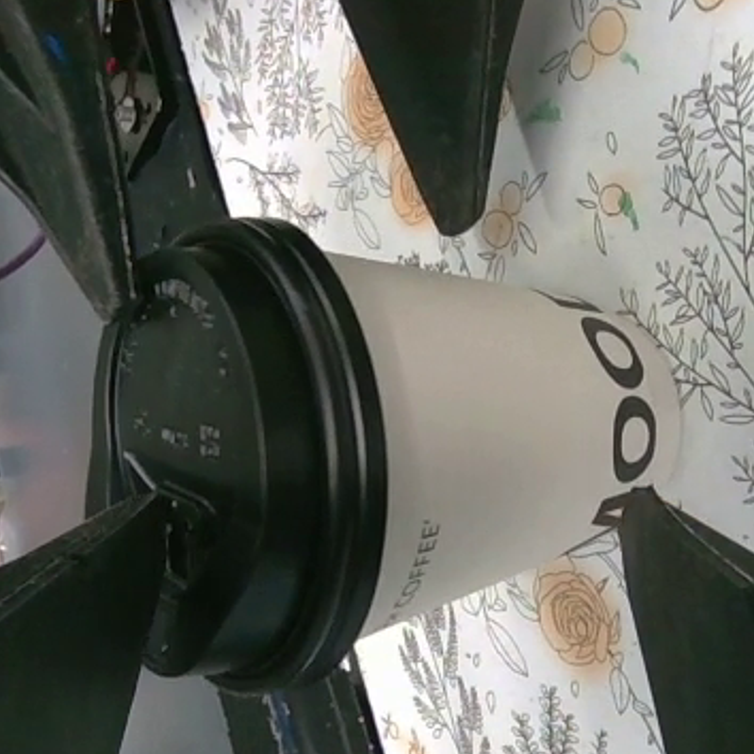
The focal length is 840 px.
To grasp the cup at x=373, y=439, what opening width is needed? To grasp the cup at x=373, y=439, the gripper must open about 76 mm.
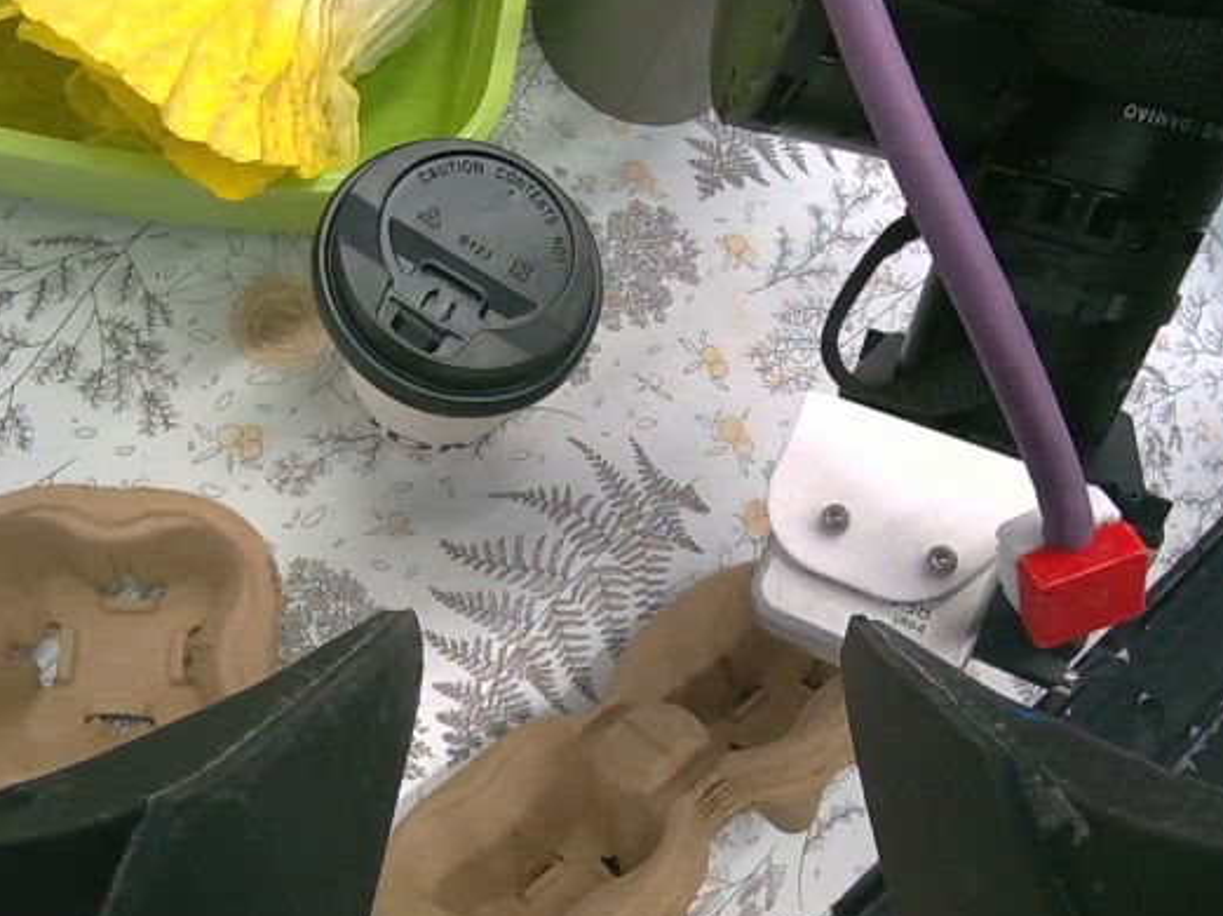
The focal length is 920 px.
To grasp the black lid at x=456, y=264, what opening width is needed? To grasp the black lid at x=456, y=264, the gripper must open about 85 mm.
